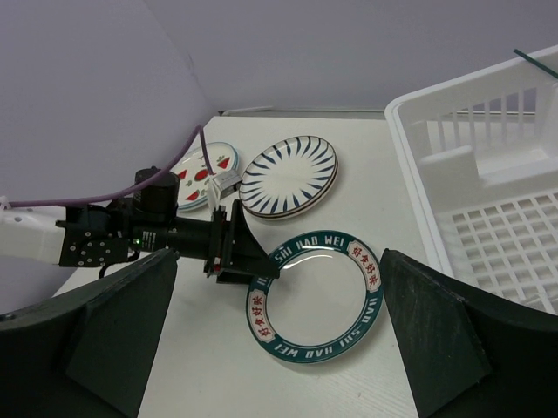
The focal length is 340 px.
1. Is the green-rimmed plate seen at (309, 315) further left than the gripper is?
no
2. How far does the dish rack seen at (475, 135) sit to either side of the jaws?
right 278 millimetres
3. How far ahead of the fingertips, along the approach axis, is the dish rack seen at (475, 135)?
310 millimetres
